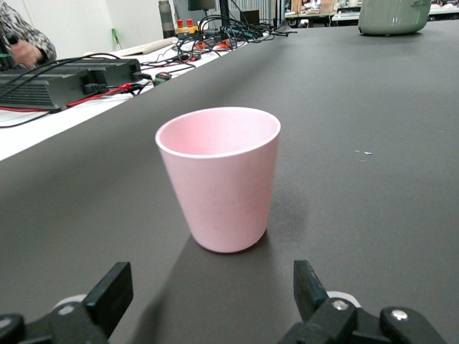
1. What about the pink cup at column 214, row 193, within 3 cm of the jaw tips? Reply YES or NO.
NO
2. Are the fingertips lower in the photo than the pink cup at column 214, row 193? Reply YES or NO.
YES
